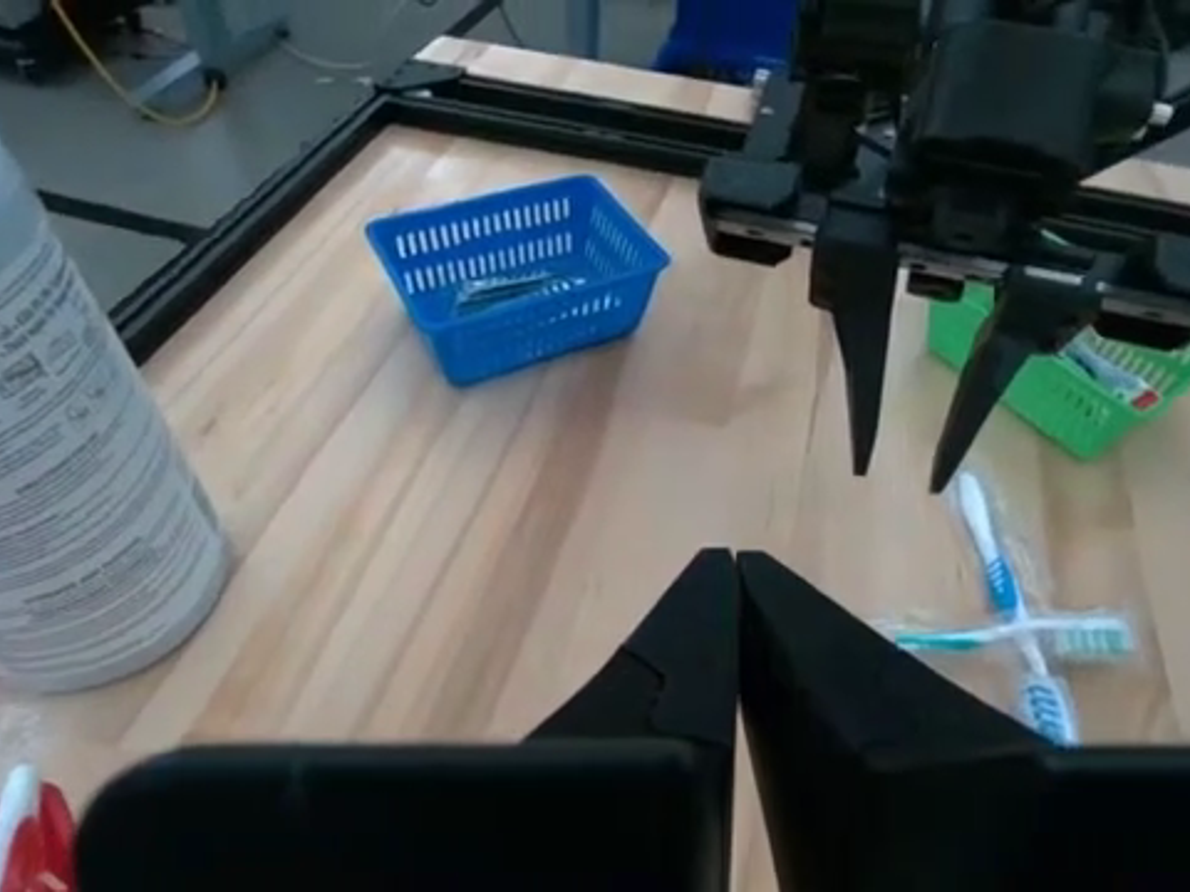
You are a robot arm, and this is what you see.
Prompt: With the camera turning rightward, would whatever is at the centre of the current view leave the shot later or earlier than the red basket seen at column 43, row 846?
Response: Later.

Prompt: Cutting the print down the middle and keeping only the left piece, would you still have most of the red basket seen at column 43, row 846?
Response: Yes.

